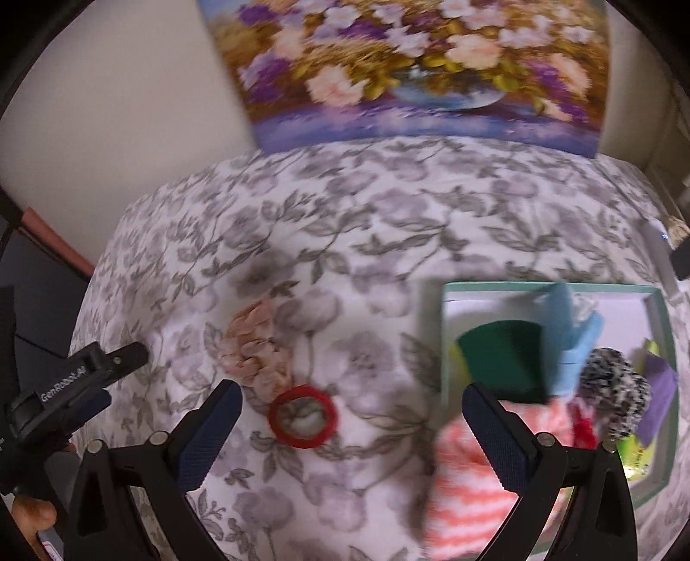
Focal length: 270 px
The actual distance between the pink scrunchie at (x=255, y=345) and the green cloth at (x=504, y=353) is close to 0.199 m.
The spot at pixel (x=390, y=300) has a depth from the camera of 0.234 m.
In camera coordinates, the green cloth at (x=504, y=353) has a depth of 0.164 m.
